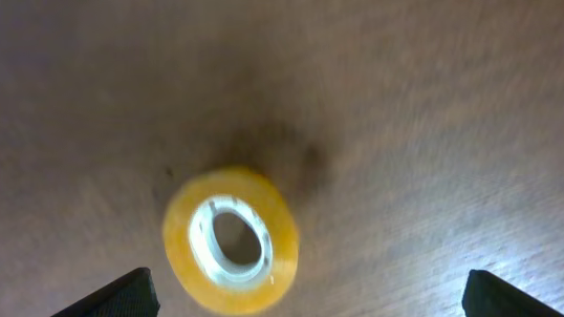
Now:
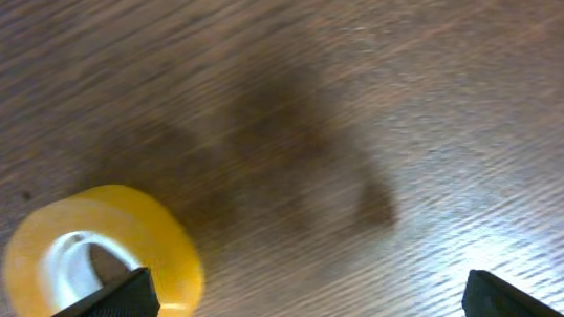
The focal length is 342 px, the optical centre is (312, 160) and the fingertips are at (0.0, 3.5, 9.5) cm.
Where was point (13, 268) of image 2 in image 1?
[171, 223]
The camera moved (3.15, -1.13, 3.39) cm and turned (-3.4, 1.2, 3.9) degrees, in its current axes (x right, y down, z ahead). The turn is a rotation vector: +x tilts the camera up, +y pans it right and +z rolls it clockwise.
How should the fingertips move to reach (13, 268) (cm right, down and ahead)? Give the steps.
Match in image 1: (171, 223)
Lens distortion: small
With the camera's turn undone = (171, 223) rotated by (3.4, -1.2, -3.9) degrees = (168, 212)
Shift in x = 168 - 13 = 155 px
Pixels from centre = 168 - 312 = -144 px
Depth = (focal length * move right - pixels from centre * move ahead) / shift = (342 * 3.15 - (-144) * 3.39) / 155 = (1077.3 - (-488.16)) / 155 = 1565.46 / 155 = 10.1 cm
Right of the camera: about -9.0 cm
Down from the camera: about 3.2 cm
From the fingertips = (right, down, depth) - fingertips = (-9.0, 3.2, 10.1) - (0.0, 3.5, 9.5) = (-9.0, -0.3, 0.6) cm
Is that point where the fingertips would close? no
